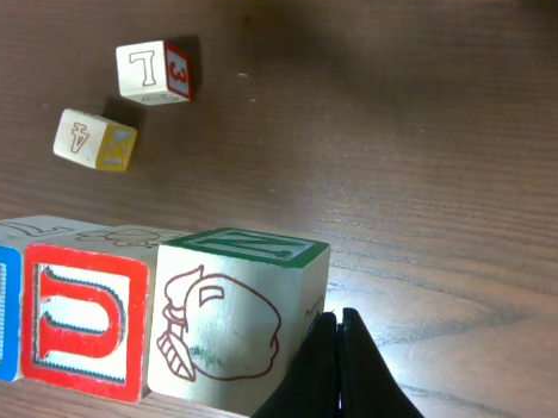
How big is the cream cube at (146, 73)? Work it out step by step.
Real size ~ 4.1 cm
Opposite edges: (118, 77), (189, 69)
Size in pixels = sqrt((189 - 118)**2 + (77 - 69)**2) = 71 px
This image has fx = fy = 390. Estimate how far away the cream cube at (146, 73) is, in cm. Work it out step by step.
Depth = focal length * real size / size in pixels = 390 * 4.1 / 71 = 22.5 cm
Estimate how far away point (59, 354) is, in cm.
7.8
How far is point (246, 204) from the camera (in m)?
0.246
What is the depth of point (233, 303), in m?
0.070
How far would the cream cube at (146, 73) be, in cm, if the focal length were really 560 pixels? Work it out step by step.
Depth = focal length * real size / size in pixels = 560 * 4.1 / 71 = 32.3 cm
